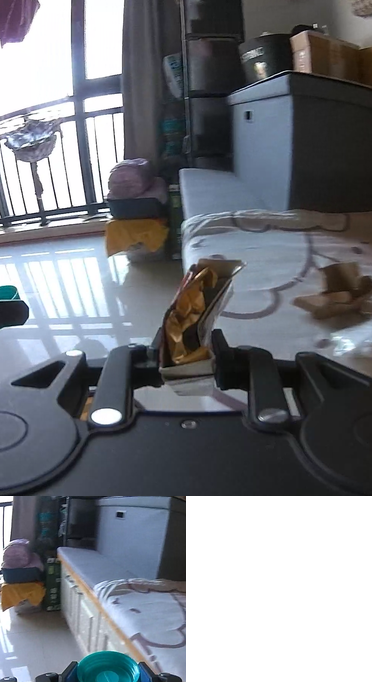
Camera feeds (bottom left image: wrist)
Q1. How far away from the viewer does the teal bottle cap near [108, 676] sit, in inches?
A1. 5.4

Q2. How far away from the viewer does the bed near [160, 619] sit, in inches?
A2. 19.1

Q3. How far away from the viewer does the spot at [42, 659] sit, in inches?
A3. 41.2

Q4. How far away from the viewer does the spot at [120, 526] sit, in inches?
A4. 37.1

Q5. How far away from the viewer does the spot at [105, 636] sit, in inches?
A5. 26.8

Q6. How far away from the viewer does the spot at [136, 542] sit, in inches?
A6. 32.2

